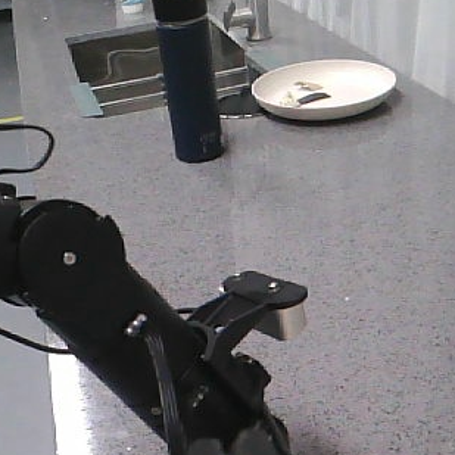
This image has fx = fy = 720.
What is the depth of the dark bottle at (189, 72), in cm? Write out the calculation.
Physical size: about 6.5 cm
Endpoints: (162, 76), (212, 70)
Apparent size = sqrt((212 - 162)^2 + (76 - 70)^2) = 50 px
Distance = focal length * physical size / apparent size = 720 * 6.5 / 50 = 93.6 cm
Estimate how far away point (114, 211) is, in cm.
89.4
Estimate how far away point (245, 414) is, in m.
0.405
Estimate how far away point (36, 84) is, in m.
1.382
